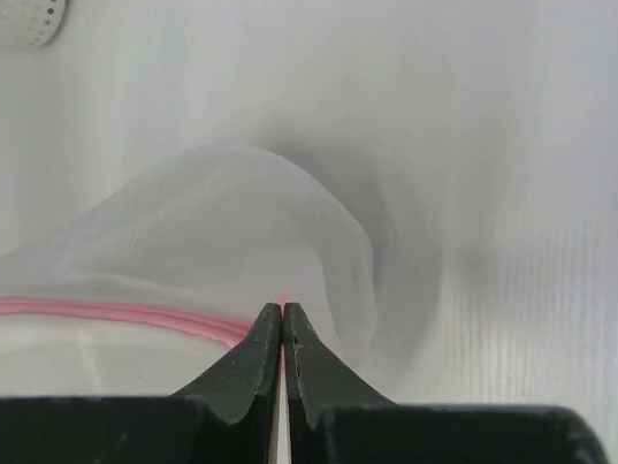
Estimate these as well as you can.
Question: Pixel (602, 415) — depth in metres? No need to be exact.
Answer: 0.20 metres

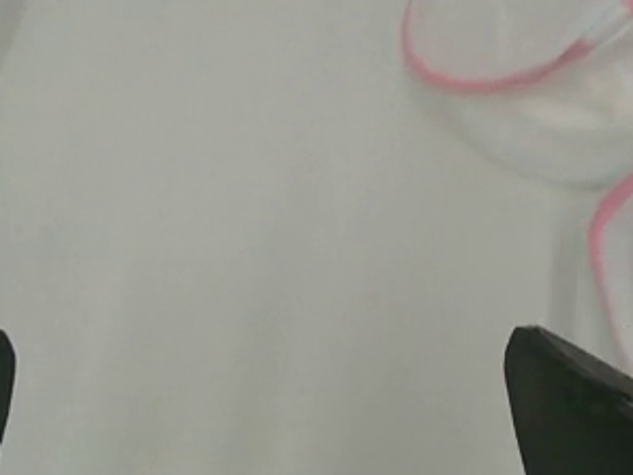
Question: Pixel (317, 140) — depth in metres? No need to be exact.
Answer: 0.54 metres

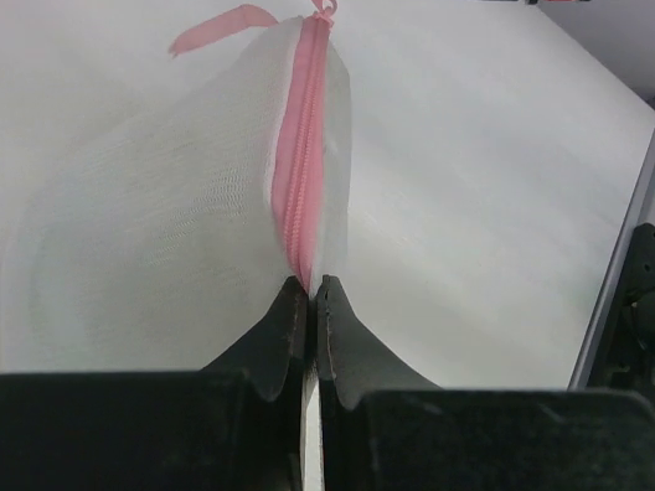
Question: Pixel (119, 113) — depth in metres? No need to be exact.
Answer: 0.30 metres

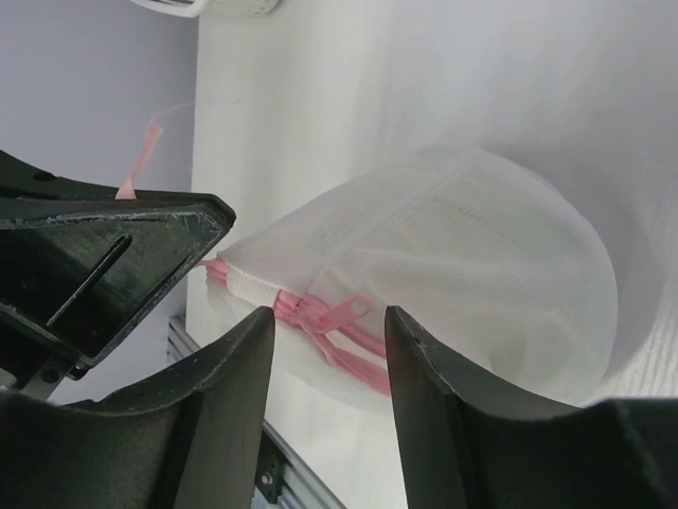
Question: Pixel (656, 416) — depth in metres? No need to be exact.
Answer: 0.03 metres

